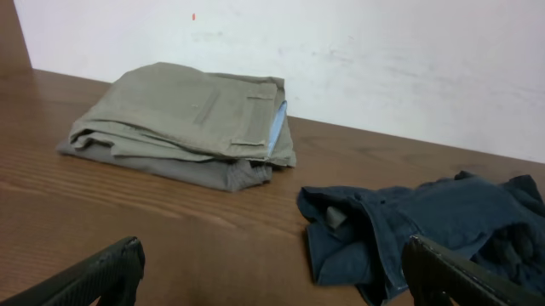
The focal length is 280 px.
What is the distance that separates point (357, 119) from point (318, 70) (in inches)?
5.55

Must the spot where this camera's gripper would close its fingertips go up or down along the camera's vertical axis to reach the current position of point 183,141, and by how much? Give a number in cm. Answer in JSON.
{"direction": "up", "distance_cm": 5.0}

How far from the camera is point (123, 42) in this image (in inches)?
22.06

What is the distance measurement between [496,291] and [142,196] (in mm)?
347

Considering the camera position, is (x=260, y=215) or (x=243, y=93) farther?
(x=243, y=93)

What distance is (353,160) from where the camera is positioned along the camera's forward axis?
50.4 centimetres

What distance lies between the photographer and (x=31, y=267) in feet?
0.790

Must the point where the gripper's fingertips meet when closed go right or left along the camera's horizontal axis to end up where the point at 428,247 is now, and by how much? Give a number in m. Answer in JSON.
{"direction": "right", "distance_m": 0.047}

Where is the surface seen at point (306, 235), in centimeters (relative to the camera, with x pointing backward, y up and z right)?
(-32.9, -9.8, 3.8)

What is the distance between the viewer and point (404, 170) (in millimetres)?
502

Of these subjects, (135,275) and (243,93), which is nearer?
(135,275)

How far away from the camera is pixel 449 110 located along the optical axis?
0.590m

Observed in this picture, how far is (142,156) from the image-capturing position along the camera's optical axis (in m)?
0.365

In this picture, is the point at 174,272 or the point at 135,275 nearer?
the point at 135,275

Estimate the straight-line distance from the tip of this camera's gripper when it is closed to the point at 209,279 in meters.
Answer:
0.196

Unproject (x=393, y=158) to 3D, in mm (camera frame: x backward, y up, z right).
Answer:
(-535, -10, 231)

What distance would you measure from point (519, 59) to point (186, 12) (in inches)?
25.56

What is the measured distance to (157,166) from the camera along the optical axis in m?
0.365

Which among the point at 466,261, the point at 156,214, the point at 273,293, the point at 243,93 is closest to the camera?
the point at 466,261

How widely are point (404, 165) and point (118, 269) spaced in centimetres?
52.8

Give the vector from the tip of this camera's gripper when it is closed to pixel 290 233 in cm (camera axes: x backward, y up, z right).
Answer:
(-23.4, -6.1, 2.0)

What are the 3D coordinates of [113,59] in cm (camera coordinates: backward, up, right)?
(-58.0, 20.0, -34.1)

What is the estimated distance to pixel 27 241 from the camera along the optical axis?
0.260 meters

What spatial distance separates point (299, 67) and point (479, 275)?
54.0cm

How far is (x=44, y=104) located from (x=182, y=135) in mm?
298

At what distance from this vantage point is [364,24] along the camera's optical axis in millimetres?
517

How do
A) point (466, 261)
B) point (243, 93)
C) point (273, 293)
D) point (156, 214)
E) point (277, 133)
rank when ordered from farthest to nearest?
point (243, 93) > point (277, 133) > point (156, 214) > point (273, 293) > point (466, 261)
